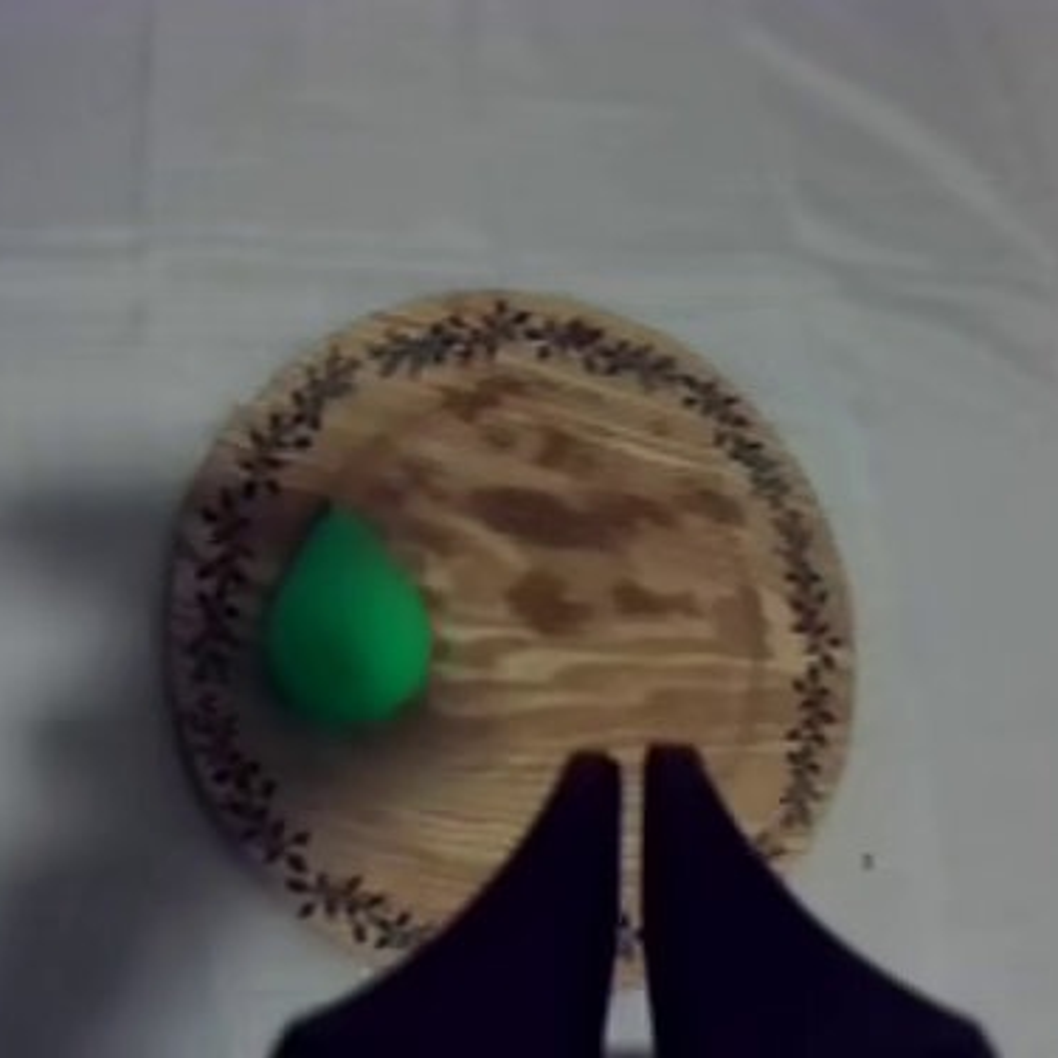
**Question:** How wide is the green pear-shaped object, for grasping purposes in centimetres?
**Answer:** ~5.9 centimeters

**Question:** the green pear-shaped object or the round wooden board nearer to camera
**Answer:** the green pear-shaped object

